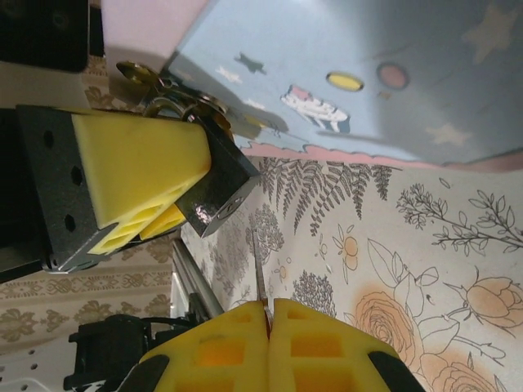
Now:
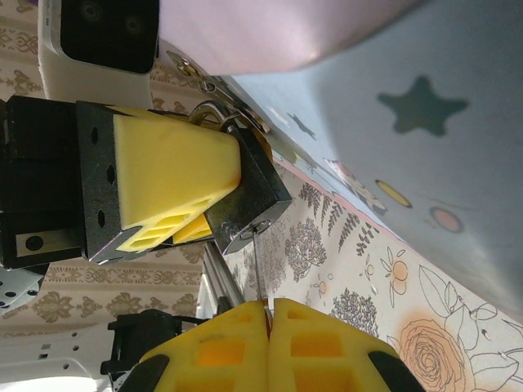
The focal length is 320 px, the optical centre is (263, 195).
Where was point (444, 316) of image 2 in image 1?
[393, 286]
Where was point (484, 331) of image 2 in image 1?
[428, 296]
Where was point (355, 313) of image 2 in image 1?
[314, 293]
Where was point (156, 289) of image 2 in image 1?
[126, 293]
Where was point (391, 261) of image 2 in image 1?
[342, 238]
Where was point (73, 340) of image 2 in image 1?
[30, 358]
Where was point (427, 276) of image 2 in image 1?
[375, 248]
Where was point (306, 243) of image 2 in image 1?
[265, 230]
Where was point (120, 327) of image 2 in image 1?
[83, 338]
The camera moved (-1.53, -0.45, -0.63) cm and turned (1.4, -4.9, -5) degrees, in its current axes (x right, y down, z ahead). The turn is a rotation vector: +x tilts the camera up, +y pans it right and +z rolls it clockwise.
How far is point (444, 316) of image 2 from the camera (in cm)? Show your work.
Same point in image 1: (393, 286)
Lens distortion: small
Corrected for the turn = (393, 286) rotated by (-1.4, 4.9, 5) degrees = (418, 311)
Disparity in x = 418 − 444 = -26 px
Pixels from centre = 418 − 263 = 155 px
Depth = (focal length × move right − pixels from centre × move ahead) ÷ disparity = (320 × (-1.53) − 155 × (-0.63)) ÷ (-26) = (-489.6 − (-97.65)) ÷ (-26) = -391.95 ÷ (-26) = 15.1 cm
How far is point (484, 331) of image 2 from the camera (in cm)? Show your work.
Same point in image 1: (428, 296)
Lens distortion: small
Corrected for the turn = (428, 296) rotated by (-1.4, 4.9, 5) degrees = (455, 326)
Disparity in x = 455 − 484 = -29 px
Pixels from centre = 455 − 263 = 192 px
Depth = (focal length × move right − pixels from centre × move ahead) ÷ disparity = (320 × (-1.53) − 192 × (-0.63)) ÷ (-29) = (-489.6 − (-120.96)) ÷ (-29) = -368.64 ÷ (-29) = 12.7 cm
